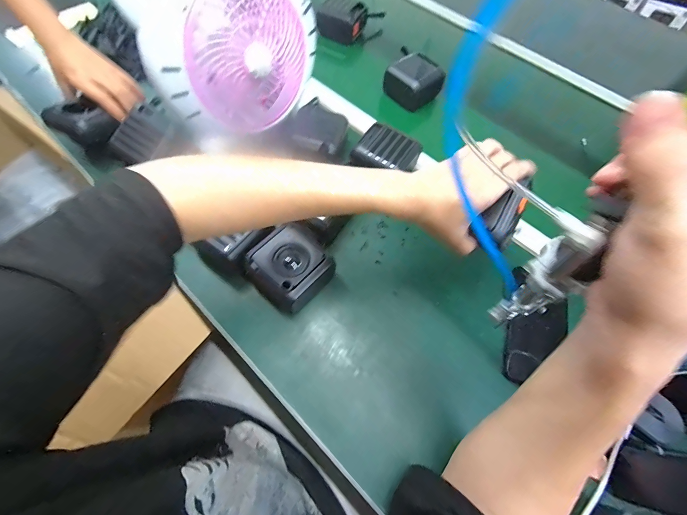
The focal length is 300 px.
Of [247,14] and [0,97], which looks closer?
[247,14]

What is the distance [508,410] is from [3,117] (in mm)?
998

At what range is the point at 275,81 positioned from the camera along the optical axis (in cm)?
46.6

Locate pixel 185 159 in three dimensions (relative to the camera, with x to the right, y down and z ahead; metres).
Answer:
(-0.129, -0.080, 0.248)

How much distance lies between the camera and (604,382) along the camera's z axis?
6.35 inches

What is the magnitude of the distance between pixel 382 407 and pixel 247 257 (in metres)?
0.24

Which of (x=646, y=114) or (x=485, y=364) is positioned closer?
(x=646, y=114)

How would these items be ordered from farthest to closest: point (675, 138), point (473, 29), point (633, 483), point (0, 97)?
point (473, 29)
point (0, 97)
point (633, 483)
point (675, 138)

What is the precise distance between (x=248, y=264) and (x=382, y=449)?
0.870 feet

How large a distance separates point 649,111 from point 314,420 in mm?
381

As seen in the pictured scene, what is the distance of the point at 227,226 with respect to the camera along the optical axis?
263 mm

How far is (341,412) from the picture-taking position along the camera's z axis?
0.36 meters

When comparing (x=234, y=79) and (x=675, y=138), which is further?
(x=234, y=79)

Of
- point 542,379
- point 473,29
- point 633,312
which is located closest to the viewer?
point 633,312

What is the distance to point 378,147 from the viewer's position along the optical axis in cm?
46.9

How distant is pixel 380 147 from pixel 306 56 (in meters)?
0.19

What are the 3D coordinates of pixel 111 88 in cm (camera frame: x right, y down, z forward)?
(-36.1, -26.3, 47.0)

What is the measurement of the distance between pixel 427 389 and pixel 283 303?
20.6cm

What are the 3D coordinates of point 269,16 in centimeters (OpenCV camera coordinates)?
(-9.9, -32.3, 40.4)

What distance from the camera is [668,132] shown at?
4.56 inches

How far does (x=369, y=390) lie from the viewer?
369 millimetres

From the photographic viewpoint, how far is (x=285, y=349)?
39.0 centimetres

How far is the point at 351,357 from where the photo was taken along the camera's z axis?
38.5 centimetres
